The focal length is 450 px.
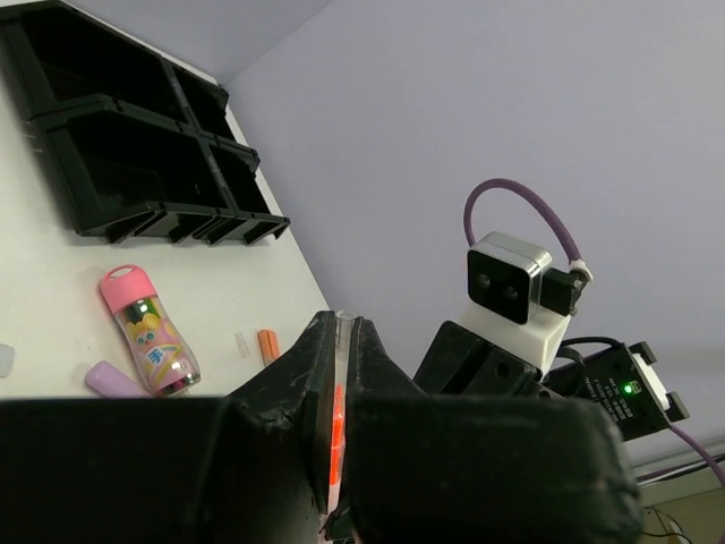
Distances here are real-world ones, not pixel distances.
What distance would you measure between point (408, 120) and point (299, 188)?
0.251m

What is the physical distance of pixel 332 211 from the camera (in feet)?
2.889

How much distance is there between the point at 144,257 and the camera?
0.492 meters

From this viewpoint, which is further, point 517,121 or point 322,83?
point 322,83

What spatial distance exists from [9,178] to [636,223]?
820 mm

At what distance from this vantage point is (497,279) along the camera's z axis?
0.245 metres

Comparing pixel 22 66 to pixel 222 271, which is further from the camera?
pixel 222 271

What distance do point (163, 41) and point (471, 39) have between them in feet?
1.718

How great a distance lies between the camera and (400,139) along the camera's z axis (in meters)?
0.828

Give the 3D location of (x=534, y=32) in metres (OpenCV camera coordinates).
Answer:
(0.288, -0.409, 0.739)

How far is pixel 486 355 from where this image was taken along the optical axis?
24.1 centimetres

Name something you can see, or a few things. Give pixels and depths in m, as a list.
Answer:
- glue stick (151, 331): 0.405 m
- tray (171, 217): 0.461 m

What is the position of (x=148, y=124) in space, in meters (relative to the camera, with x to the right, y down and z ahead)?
(-0.231, -0.164, 0.478)

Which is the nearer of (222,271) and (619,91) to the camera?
(222,271)

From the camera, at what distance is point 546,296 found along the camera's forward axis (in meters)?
0.241

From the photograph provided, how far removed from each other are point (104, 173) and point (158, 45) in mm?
370

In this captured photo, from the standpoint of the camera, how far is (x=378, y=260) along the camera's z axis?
864mm

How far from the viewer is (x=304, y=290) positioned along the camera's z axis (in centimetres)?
79.6
